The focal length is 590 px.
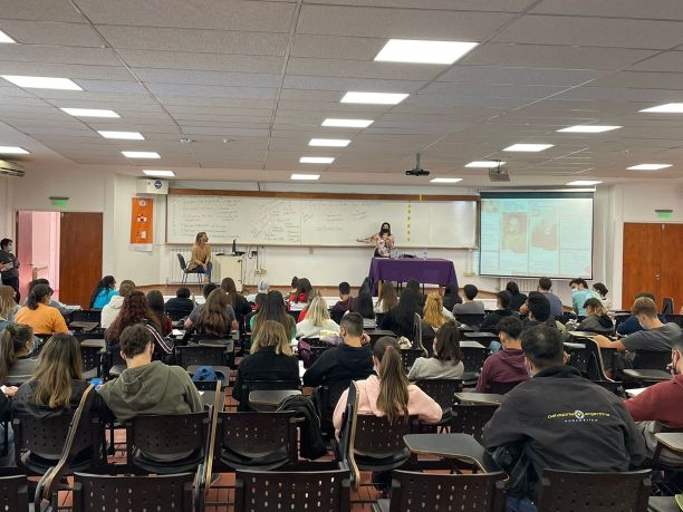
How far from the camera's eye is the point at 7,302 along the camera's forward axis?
6.01m

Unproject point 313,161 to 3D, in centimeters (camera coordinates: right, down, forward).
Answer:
(-50, -163, 1006)

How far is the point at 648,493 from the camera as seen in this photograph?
8.28 feet

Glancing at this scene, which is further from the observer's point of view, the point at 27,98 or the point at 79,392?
the point at 27,98

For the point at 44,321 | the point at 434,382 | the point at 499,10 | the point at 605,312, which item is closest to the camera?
the point at 499,10

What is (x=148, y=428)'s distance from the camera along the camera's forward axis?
3.07 meters

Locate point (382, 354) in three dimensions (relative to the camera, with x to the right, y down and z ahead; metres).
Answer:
(0.23, 0.56, 3.44)

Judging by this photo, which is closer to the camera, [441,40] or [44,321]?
[441,40]

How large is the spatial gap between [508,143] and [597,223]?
7.35 metres

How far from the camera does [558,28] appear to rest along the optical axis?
10.9ft

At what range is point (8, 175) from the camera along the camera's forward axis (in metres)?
10.4

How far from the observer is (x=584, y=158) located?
31.0 feet

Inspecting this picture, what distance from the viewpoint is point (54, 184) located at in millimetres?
11762

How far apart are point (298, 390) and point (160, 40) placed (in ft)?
7.92

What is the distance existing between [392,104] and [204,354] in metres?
2.76

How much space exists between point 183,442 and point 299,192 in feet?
37.8

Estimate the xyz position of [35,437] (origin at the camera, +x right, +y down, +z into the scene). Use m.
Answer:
(-1.66, 0.98, 3.14)

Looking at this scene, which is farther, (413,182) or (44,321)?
(413,182)

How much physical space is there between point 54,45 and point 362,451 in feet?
10.4

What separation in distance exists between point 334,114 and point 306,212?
8.74 m

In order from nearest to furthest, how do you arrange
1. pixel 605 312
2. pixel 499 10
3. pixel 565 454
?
1. pixel 565 454
2. pixel 499 10
3. pixel 605 312

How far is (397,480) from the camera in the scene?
2.42m

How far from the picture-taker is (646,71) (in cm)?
427
